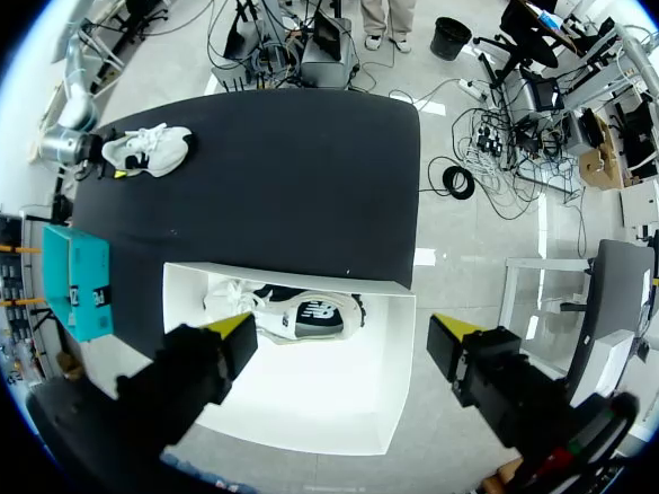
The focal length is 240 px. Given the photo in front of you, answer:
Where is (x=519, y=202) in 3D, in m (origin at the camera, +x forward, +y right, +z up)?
(1.143, 1.219, 0.269)

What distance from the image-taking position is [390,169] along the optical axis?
43.0 cm

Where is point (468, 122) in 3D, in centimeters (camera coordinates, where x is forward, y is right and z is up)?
(116.3, 87.4, 78.0)

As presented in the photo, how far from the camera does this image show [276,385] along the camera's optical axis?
433mm

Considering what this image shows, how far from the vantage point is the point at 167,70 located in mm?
1095

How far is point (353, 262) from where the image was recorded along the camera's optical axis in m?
0.431

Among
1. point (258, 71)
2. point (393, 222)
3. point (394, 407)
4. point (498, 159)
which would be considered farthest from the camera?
point (498, 159)

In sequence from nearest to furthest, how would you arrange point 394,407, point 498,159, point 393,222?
point 394,407
point 393,222
point 498,159

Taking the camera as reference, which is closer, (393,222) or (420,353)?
(393,222)

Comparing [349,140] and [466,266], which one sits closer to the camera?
[349,140]

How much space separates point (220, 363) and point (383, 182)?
0.421m

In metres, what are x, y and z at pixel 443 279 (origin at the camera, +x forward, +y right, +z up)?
(1.182, 0.617, -0.181)

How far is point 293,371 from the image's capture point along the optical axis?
1.415 ft

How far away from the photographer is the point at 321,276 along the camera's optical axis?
42.5cm

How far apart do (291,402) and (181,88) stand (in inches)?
80.23

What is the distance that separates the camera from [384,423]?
33.7 centimetres

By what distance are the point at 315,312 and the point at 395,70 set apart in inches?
61.50

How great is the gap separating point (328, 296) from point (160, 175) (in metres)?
0.487

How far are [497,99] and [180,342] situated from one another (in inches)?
77.25

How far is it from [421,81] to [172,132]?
1.481 m

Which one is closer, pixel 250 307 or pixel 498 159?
pixel 250 307

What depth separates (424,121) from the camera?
118.3 cm

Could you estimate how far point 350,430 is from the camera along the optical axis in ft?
1.214
